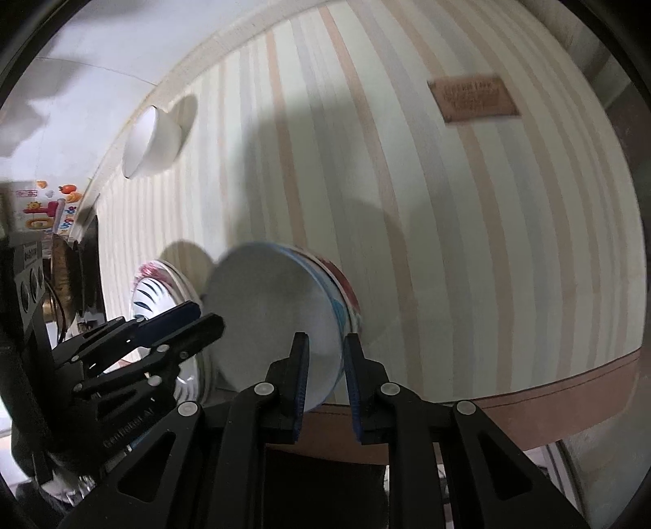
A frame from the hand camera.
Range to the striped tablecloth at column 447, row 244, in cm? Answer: 16.7 cm
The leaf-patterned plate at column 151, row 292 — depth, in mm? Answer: 276 mm
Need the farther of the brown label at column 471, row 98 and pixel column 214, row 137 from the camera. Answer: pixel column 214, row 137
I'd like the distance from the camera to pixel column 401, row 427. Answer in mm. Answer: 57 mm
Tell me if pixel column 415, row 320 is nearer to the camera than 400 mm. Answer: yes
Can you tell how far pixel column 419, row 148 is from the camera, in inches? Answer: 6.6 in
